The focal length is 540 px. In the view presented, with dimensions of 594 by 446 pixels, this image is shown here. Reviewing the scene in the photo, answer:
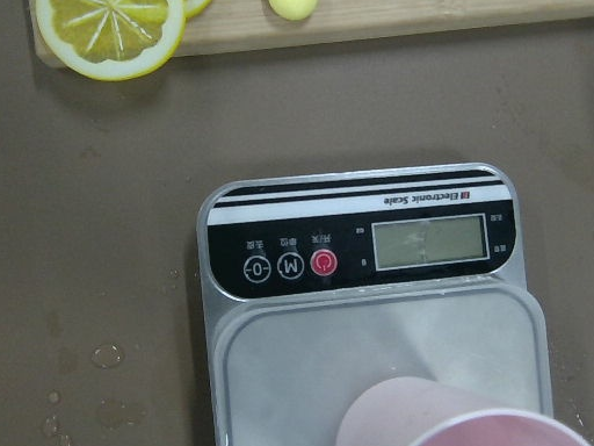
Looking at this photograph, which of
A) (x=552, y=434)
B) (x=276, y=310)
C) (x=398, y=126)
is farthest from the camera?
(x=398, y=126)

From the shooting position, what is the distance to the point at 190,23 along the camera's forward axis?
0.237 m

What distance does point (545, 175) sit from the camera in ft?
0.897

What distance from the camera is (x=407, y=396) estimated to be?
0.197 m

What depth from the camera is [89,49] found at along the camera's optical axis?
0.745 ft

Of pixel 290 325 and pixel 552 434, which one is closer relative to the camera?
pixel 552 434

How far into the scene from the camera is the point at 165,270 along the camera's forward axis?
249 mm

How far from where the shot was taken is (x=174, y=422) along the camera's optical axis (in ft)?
0.811

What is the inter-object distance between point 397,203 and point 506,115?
8.3 centimetres

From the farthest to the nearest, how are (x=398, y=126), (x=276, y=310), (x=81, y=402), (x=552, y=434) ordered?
(x=398, y=126) → (x=81, y=402) → (x=276, y=310) → (x=552, y=434)

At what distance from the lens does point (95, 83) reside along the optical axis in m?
0.247

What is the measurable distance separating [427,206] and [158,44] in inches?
5.34

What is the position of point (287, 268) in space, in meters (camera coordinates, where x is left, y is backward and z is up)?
(0.004, -0.234, -0.020)

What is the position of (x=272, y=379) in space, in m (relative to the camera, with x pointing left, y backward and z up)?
(0.010, -0.217, -0.063)

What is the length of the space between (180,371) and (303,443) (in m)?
0.067

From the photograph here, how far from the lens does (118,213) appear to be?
9.72 inches

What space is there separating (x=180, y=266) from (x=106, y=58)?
0.094 metres

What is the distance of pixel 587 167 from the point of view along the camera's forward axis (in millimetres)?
276

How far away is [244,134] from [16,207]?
10.4 cm

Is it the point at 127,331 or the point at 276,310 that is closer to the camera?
the point at 276,310

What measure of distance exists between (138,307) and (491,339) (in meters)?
0.156

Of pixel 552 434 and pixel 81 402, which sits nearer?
pixel 552 434

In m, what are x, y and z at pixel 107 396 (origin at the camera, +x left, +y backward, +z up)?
(0.084, -0.244, -0.077)
